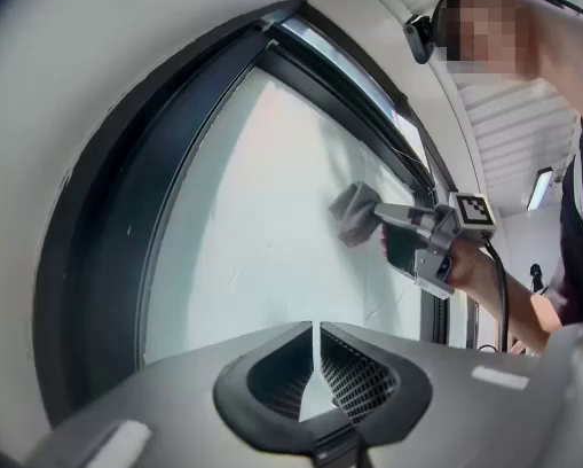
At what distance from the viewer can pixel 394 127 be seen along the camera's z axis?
1.428 feet

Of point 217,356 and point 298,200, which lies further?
point 298,200

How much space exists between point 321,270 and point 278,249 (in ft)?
0.289

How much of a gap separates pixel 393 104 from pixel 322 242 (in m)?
1.352

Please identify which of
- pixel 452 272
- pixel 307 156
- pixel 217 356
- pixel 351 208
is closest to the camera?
pixel 217 356

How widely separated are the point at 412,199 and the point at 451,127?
51.06 inches

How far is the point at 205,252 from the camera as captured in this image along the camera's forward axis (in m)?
0.224

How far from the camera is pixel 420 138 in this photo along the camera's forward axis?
0.748m

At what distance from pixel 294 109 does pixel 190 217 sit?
363 mm

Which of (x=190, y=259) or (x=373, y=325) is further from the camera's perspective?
(x=373, y=325)

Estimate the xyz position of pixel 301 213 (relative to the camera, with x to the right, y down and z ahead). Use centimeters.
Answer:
(1.9, -3.7, 31.5)

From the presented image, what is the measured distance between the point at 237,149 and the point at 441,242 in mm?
347

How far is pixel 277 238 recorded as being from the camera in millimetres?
281

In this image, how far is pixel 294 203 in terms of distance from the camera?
1.033ft

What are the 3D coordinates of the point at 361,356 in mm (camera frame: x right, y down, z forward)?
(30, 55, 64)

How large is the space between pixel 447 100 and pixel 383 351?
5.769 ft

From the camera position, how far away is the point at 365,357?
61 millimetres

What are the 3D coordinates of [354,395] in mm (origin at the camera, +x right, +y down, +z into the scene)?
(30, 85, 67)

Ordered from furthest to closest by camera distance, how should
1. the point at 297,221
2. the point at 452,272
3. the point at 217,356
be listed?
the point at 297,221, the point at 452,272, the point at 217,356

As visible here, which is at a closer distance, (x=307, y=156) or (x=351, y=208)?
(x=351, y=208)

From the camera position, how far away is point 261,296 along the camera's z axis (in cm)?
24.3

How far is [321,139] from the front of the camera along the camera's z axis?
403 mm

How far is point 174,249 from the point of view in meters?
0.205
